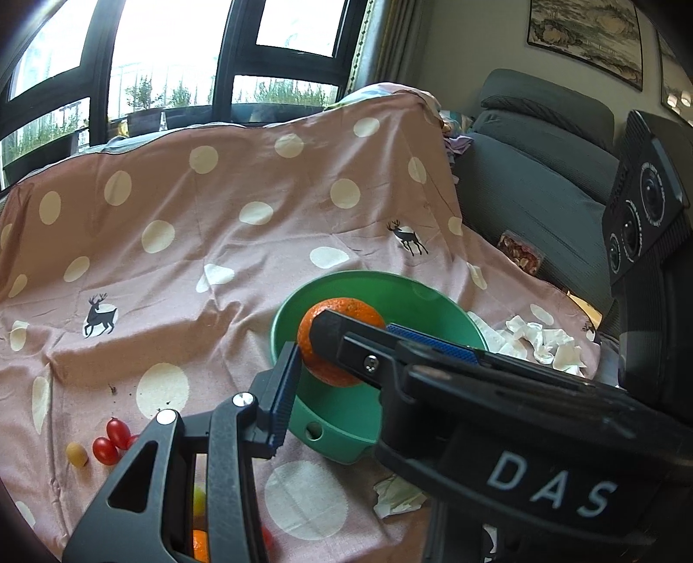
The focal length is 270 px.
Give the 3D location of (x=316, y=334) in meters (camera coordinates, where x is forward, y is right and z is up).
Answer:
(0.099, -0.012, -0.019)

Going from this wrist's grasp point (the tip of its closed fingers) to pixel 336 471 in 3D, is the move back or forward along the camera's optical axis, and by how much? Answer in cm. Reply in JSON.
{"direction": "forward", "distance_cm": 3.7}

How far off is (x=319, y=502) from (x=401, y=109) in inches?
29.42

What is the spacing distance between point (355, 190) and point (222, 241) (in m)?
0.302

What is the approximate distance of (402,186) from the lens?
570mm

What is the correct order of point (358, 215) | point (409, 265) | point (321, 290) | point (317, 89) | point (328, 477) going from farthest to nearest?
point (317, 89) > point (358, 215) > point (409, 265) > point (321, 290) > point (328, 477)

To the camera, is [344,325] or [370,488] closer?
[344,325]

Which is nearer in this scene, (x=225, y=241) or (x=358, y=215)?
(x=225, y=241)

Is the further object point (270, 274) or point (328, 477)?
point (270, 274)

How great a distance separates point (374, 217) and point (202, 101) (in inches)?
40.60

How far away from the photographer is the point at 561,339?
33.6cm

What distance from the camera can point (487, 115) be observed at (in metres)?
0.765

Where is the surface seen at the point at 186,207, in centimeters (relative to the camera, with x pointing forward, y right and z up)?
(42.5, -30.5, 14.4)

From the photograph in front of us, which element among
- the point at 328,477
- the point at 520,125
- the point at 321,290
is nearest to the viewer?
the point at 328,477

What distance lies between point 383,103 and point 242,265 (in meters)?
0.535

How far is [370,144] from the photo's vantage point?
56.3cm

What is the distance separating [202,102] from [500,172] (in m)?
1.227

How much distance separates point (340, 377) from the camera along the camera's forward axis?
0.352 feet

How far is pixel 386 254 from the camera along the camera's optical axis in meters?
0.504

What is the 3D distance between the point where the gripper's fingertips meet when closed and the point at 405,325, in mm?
189

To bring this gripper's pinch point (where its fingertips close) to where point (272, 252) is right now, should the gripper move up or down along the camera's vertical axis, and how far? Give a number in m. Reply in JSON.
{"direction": "up", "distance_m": 0.087}

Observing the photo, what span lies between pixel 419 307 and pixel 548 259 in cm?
47.8

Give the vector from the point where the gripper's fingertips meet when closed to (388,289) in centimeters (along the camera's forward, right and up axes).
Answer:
(17.3, 4.8, 2.7)

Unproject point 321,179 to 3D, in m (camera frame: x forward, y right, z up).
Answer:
(0.554, -0.058, 0.227)

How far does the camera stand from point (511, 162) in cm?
63.6

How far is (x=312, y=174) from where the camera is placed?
0.551 m

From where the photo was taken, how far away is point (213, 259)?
377 millimetres
